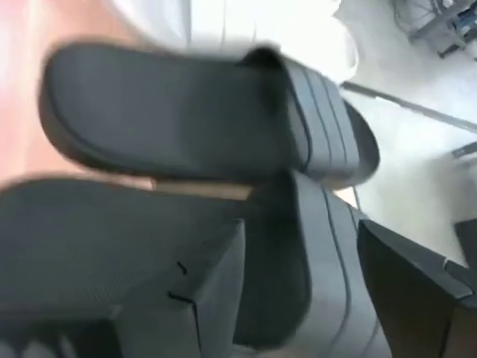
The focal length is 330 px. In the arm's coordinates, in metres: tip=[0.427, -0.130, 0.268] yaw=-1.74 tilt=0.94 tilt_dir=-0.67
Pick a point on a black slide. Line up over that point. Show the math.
Black slide: pixel (153, 114)
Where the gripper would land: (206, 269)
Gap right in the picture ≈ -0.041 m
Gap up in the picture ≈ 0.087 m
Picture right, in the arm's axes = (cos(yaw), sin(yaw)) = (cos(-1.74), sin(-1.74)) = (-0.168, -0.986)
Picture up, in the arm's axes = (-sin(yaw), cos(yaw)) = (0.986, -0.168)
Move = gap right × picture right + gap up × picture up = -0.041 × (-0.168, -0.986) + 0.087 × (0.986, -0.168) = (0.093, 0.026) m
Target = tip + move = (0.427, -0.130) + (0.093, 0.026) = (0.520, -0.104) m
Distance to move = √(0.093² + 0.026²) = 0.097 m
Lined up to begin with (within 0.02 m)? 0.097 ≥ 0.02, so no
